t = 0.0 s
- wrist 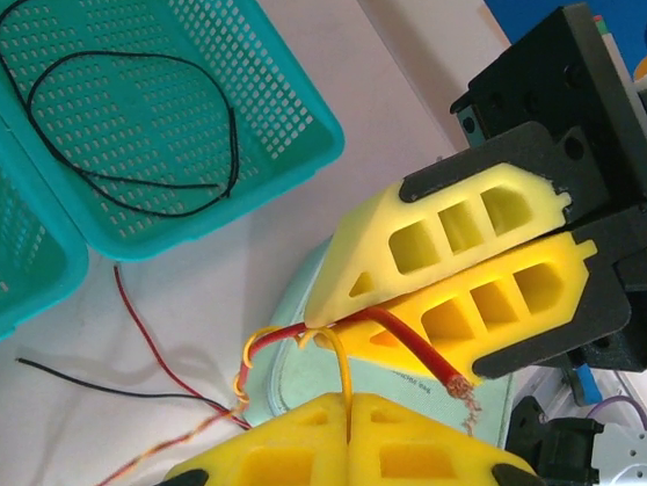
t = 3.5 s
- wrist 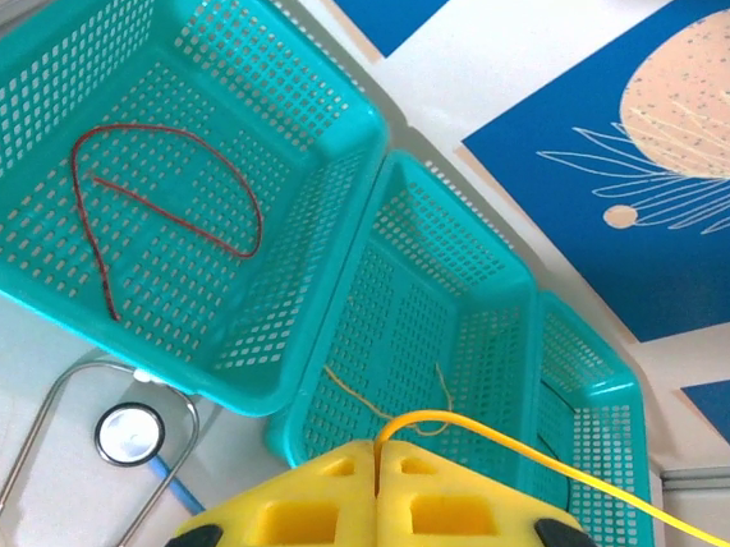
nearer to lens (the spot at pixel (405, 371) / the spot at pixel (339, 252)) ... The spot at pixel (339, 252).
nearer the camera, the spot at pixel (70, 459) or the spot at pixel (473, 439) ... The spot at pixel (70, 459).
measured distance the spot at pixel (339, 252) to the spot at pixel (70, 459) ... 24.3 centimetres.
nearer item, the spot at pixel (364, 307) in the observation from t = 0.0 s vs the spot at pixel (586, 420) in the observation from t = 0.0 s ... The spot at pixel (364, 307) in the observation from t = 0.0 s.
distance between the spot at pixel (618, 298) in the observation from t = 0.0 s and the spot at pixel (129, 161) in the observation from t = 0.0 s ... 45.8 centimetres.
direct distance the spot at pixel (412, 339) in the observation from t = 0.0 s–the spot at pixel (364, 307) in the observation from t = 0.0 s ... 1.6 centimetres.
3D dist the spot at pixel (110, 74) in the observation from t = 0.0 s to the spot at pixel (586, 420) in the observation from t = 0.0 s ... 61.0 centimetres.
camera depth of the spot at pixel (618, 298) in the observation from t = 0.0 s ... 10.3 centimetres.
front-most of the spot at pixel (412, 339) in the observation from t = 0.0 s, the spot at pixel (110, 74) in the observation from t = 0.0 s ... The spot at pixel (412, 339) in the observation from t = 0.0 s.
